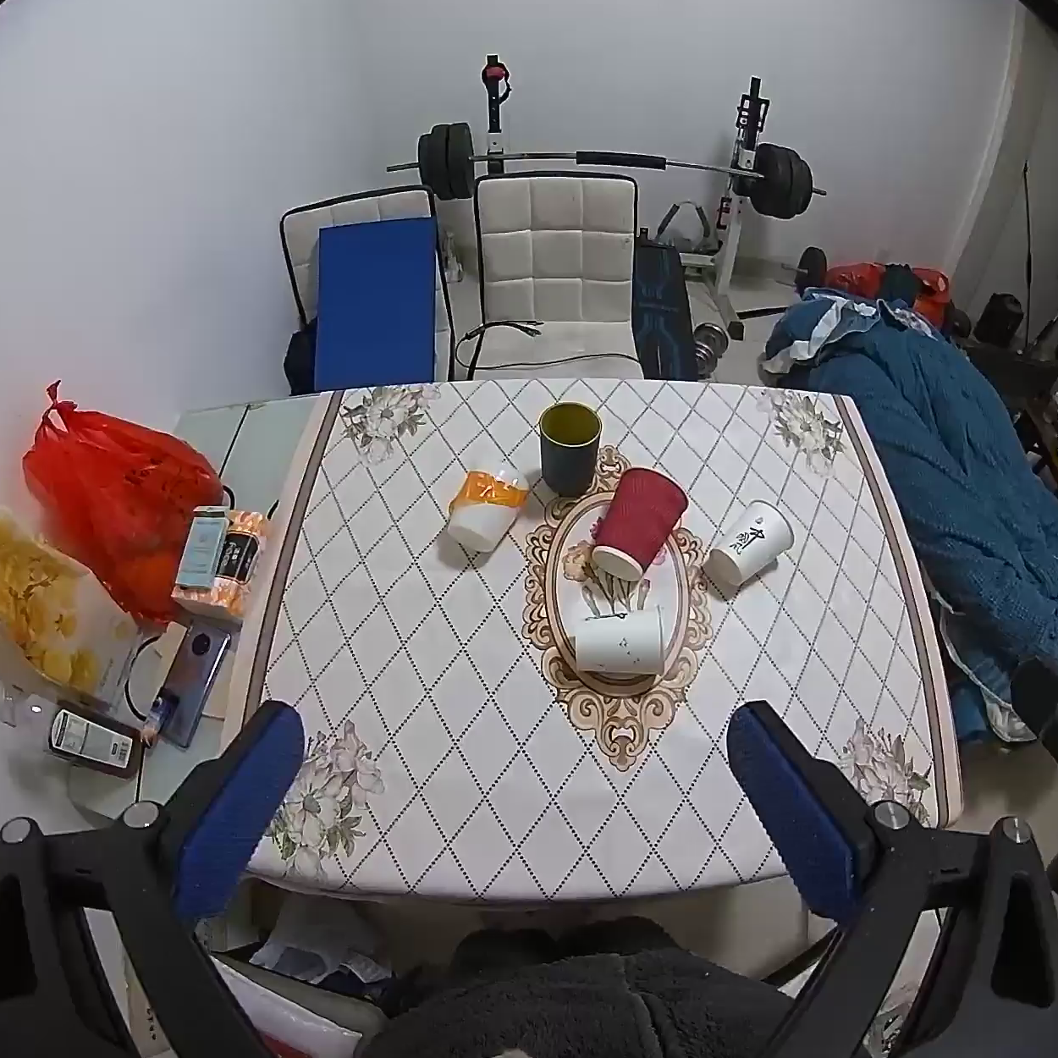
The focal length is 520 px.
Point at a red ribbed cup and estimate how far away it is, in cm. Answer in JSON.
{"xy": [647, 506], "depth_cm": 55.0}
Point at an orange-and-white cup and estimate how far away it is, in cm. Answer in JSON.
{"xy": [487, 502], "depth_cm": 57.3}
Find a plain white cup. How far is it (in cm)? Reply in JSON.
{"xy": [760, 532], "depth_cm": 53.7}
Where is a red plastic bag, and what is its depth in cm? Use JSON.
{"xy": [116, 487], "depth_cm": 49.8}
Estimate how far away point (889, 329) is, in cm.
131.6
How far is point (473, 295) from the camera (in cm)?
205.8
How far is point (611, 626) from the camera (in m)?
0.497
